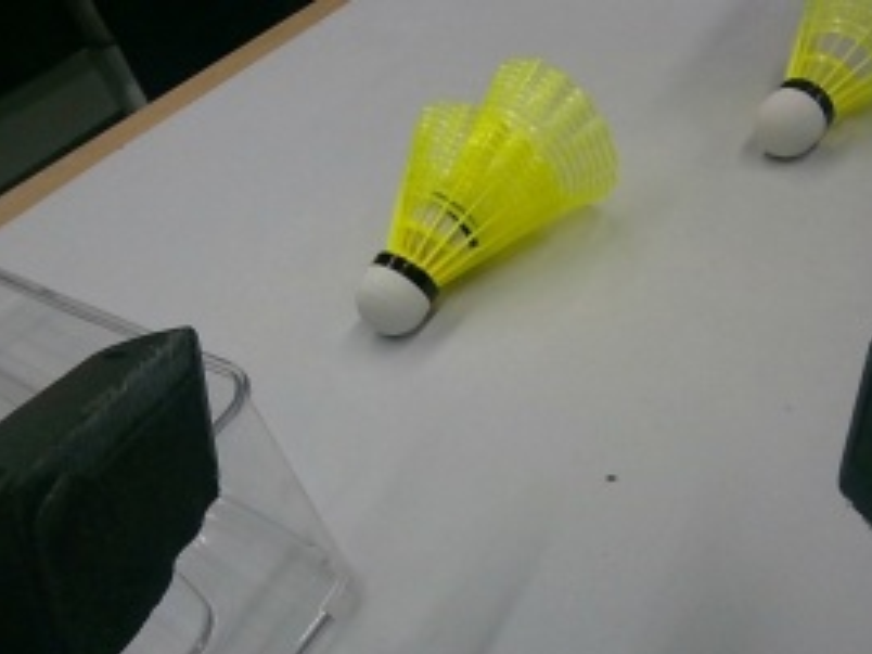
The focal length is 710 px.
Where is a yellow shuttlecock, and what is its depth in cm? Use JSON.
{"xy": [515, 154], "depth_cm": 25.4}
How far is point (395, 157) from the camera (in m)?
0.366
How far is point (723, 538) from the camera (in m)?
0.177
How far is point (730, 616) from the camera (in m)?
0.163
